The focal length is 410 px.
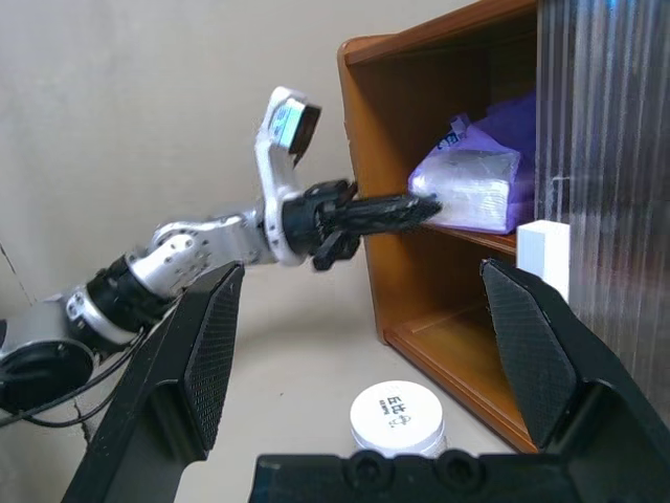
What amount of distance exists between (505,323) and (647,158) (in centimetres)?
12.4

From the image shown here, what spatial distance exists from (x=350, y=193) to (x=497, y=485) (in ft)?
0.88

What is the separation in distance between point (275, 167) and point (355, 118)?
8.9cm

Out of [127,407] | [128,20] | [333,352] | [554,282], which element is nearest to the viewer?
[127,407]

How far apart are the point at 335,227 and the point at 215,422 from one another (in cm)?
23.0

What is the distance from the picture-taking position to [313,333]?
1.559ft

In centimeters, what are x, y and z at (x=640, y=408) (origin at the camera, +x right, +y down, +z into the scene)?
(4.8, 2.4, 6.2)

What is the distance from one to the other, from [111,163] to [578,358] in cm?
95.4

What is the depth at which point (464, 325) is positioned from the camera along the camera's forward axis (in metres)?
0.41

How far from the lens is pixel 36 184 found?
31.99 inches

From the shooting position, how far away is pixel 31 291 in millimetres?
848

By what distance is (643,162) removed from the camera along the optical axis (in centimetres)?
16.7

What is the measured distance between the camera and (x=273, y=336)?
0.48 m

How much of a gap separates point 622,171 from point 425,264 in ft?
0.81

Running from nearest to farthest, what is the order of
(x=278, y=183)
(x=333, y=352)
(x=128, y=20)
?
(x=278, y=183) < (x=333, y=352) < (x=128, y=20)

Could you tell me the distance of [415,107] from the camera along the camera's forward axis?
369 mm

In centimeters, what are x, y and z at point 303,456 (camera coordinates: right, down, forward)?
(-0.4, 3.1, 6.2)

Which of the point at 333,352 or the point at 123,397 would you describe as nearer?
the point at 123,397

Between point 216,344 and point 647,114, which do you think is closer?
point 216,344

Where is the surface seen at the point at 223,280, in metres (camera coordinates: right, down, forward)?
(-0.024, 0.007, 0.095)

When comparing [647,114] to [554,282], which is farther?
[554,282]

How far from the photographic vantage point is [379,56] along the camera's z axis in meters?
0.31

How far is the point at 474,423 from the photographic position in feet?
1.03
